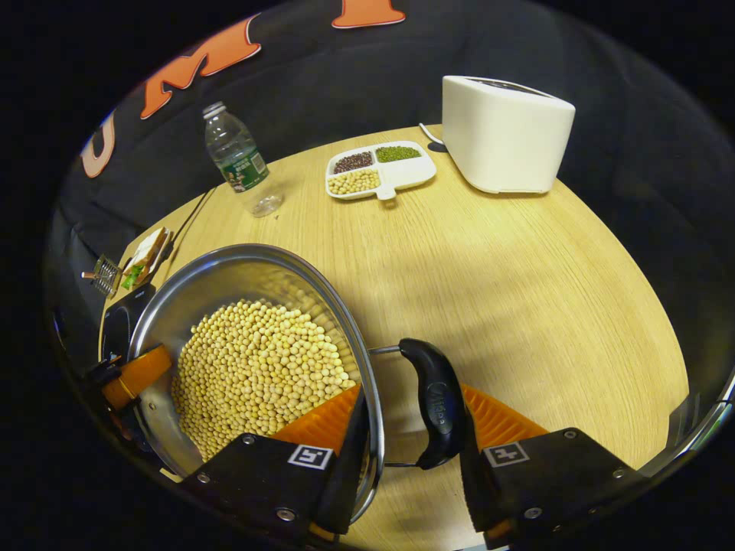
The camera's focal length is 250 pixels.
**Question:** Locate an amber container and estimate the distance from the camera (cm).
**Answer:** I don't see an amber container.

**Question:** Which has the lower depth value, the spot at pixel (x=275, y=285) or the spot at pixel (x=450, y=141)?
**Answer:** The spot at pixel (x=275, y=285).

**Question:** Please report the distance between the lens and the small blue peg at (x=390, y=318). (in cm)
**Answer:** I don't see any small blue peg in this image.

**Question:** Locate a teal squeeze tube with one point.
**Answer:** There isn't a teal squeeze tube in this view.

